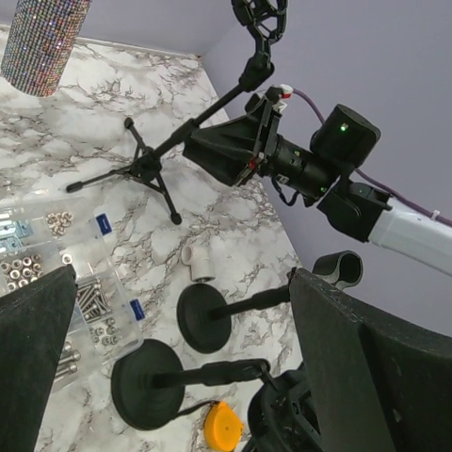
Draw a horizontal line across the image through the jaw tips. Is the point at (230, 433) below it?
yes
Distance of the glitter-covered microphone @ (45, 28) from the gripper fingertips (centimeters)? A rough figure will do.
19
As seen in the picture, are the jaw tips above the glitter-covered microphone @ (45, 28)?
no
